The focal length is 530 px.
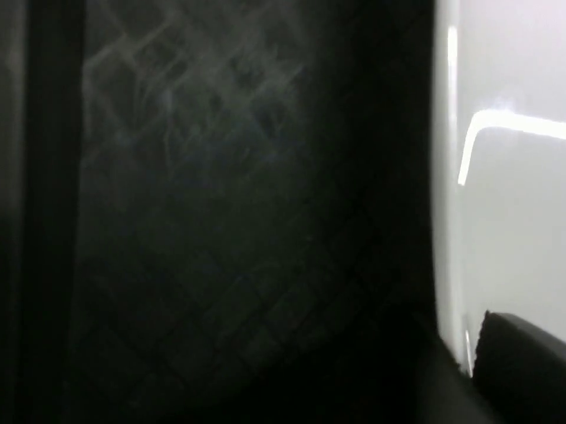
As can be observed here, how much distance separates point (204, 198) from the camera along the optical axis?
0.301 feet

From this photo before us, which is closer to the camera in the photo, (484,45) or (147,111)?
(147,111)

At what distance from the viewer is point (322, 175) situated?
0.349 ft

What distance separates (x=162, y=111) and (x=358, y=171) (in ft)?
0.14

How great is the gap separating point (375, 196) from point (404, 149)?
0.01 meters

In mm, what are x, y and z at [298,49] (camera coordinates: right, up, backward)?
(3, 30, -101)

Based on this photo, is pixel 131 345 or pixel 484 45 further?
pixel 484 45

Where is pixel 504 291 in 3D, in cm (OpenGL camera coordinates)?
(5.0, -1.8, -12.3)

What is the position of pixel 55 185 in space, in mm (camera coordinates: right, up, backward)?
(-33, 4, -77)

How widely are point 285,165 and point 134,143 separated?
0.097 feet

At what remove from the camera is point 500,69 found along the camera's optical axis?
0.12 meters

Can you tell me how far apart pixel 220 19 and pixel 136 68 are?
0.058ft

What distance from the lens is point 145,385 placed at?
8.9 centimetres

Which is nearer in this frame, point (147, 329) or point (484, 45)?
point (147, 329)

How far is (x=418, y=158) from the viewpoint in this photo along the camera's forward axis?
112mm

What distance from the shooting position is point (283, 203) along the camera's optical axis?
0.10 metres

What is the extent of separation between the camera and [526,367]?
0.10m

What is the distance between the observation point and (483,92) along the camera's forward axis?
0.12 meters

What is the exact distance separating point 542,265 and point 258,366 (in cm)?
7.2

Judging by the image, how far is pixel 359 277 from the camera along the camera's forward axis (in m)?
0.12
